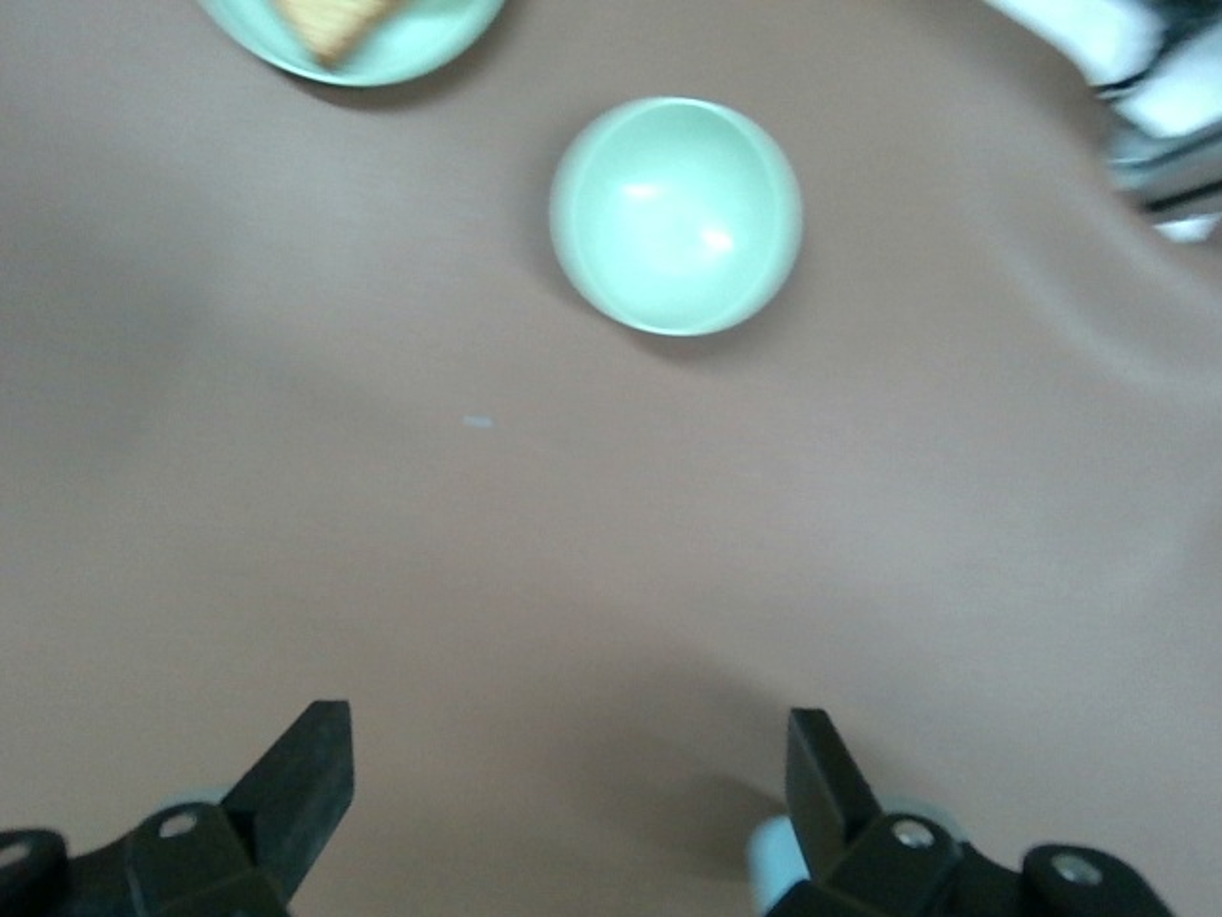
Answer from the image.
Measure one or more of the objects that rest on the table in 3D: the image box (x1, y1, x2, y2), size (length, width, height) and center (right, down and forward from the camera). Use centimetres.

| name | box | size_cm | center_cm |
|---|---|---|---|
| mint green bowl | [550, 97, 802, 336] | [14.4, 13.1, 5.0] | [3.9, -14.3, 45.5] |

